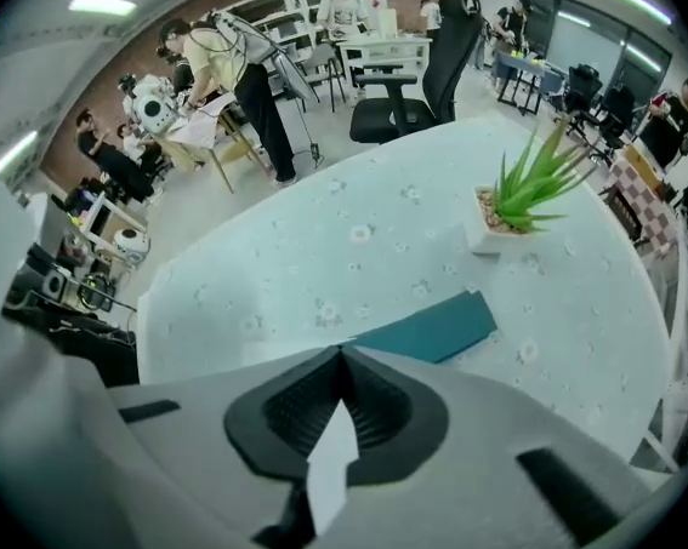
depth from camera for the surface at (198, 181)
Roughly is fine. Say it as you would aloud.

one hundred sixty-eight centimetres

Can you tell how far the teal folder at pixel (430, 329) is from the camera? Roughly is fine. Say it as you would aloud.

ten centimetres

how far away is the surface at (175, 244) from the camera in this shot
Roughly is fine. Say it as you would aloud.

one hundred thirty-eight centimetres

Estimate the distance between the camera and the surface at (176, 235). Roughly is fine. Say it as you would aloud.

one hundred forty-two centimetres

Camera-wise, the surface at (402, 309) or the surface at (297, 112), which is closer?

the surface at (402, 309)

